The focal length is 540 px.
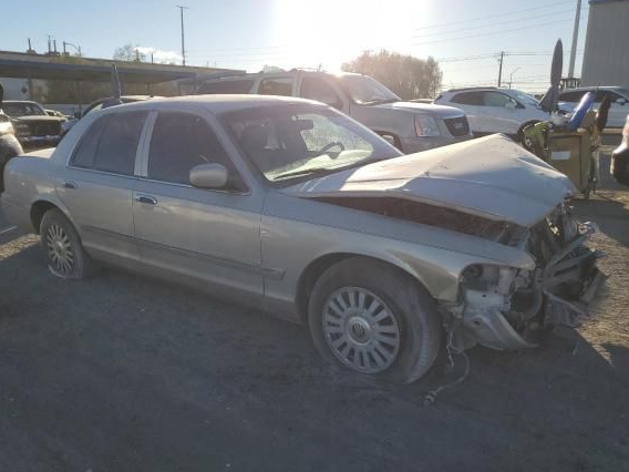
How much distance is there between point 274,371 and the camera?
10.8 feet

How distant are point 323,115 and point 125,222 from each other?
179 centimetres

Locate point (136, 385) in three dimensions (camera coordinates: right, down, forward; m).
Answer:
(-1.05, 0.88, 3.17)

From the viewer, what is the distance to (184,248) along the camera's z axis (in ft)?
12.5

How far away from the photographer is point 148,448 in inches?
102

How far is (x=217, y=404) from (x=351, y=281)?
1.01 m

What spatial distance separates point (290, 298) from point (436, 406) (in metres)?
1.07

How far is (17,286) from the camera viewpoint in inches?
188

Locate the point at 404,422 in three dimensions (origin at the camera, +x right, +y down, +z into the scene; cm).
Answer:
(46, 96, 277)

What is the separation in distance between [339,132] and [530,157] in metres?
1.44

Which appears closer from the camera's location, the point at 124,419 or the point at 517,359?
the point at 124,419

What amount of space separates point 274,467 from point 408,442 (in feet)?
2.18

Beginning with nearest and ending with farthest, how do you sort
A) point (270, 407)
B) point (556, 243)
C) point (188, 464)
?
point (188, 464)
point (270, 407)
point (556, 243)

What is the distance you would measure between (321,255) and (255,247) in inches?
19.7

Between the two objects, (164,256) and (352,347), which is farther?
(164,256)

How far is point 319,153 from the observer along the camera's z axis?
159 inches

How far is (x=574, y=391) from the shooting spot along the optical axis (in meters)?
3.04

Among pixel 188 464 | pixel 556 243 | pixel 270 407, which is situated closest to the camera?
pixel 188 464

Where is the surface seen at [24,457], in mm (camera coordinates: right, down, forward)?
(-1379, 1052, 2532)

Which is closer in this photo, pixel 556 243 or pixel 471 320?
pixel 471 320

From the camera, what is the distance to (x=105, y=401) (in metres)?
2.99

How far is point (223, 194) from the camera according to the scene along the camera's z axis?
3528 mm

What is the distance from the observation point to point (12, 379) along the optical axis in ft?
10.6
